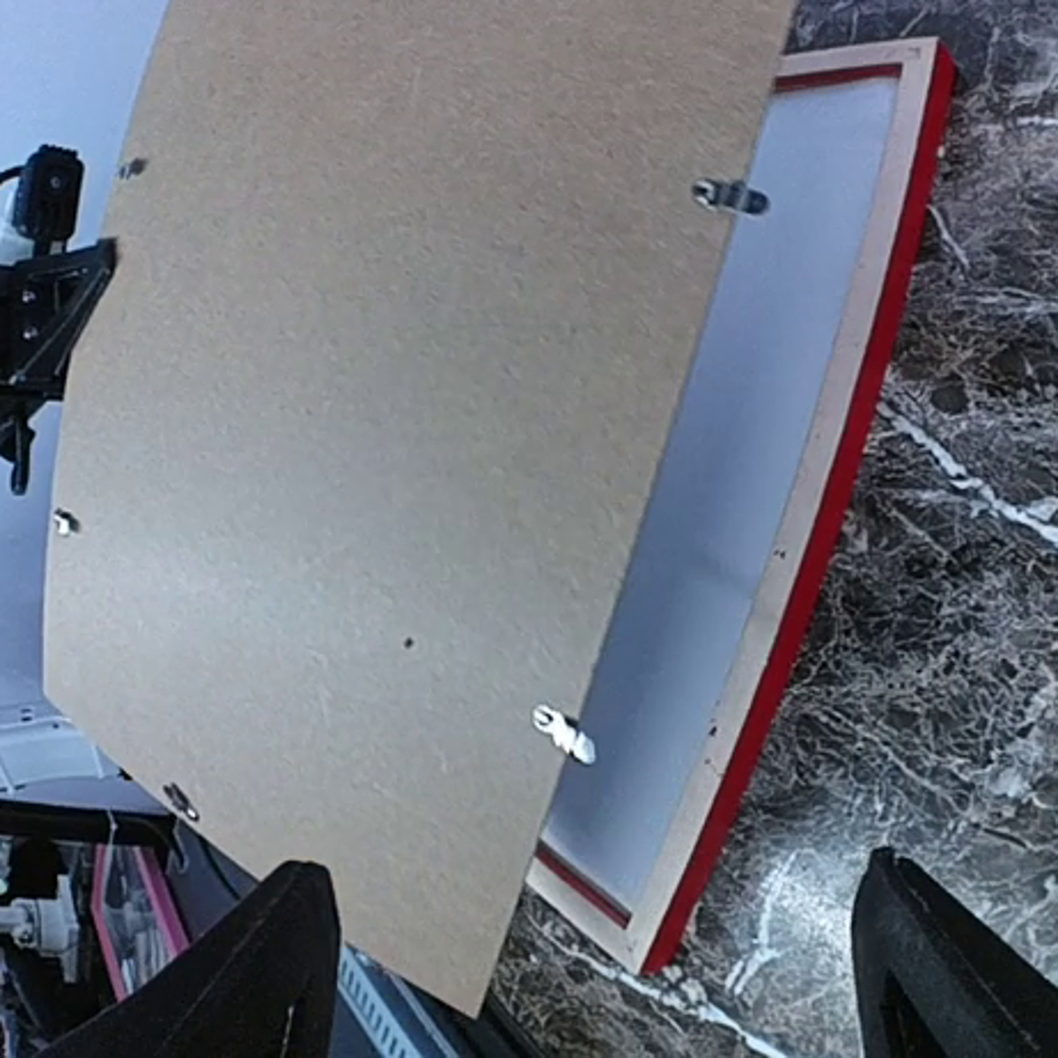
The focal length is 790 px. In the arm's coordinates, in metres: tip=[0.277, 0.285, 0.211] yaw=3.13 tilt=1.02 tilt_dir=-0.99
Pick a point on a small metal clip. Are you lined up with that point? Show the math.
Small metal clip: at (554, 724)
Spot straight below the gripper: (998, 800)
Error right in the picture ≈ -0.106 m
Error up in the picture ≈ 0.035 m
Picture right, in the arm's axes = (cos(yaw), sin(yaw)) = (cos(3.13), sin(3.13)) = (-1.000, 0.012)
Picture up, in the arm's axes = (-sin(yaw), cos(yaw)) = (-0.012, -1.000)
Move = error right × picture right + error up × picture up = -0.106 × (-1.000, 0.012) + 0.035 × (-0.012, -1.000) = (0.106, -0.036) m
Goal = tip + move = (0.277, 0.285) + (0.106, -0.036) = (0.383, 0.249) m
Distance to move = √(0.106² + (-0.036)²) = 0.112 m
Lined up (within 0.02 m)? 0.112 ≥ 0.02, so no
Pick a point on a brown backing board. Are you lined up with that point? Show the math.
Brown backing board: at (379, 363)
Spot straight below the gripper: (998, 800)
Error right in the picture ≈ -0.131 m
Error up in the picture ≈ 0.147 m
Picture right, in the arm's axes = (cos(yaw), sin(yaw)) = (cos(3.13), sin(3.13)) = (-1.000, 0.012)
Picture up, in the arm's axes = (-sin(yaw), cos(yaw)) = (-0.012, -1.000)
Move = error right × picture right + error up × picture up = -0.131 × (-1.000, 0.012) + 0.147 × (-0.012, -1.000) = (0.129, -0.149) m
Goal = tip + move = (0.277, 0.285) + (0.129, -0.149) = (0.406, 0.136) m
Distance to move = √(0.129² + (-0.149)²) = 0.197 m
Lined up (within 0.02 m)? 0.197 ≥ 0.02, so no
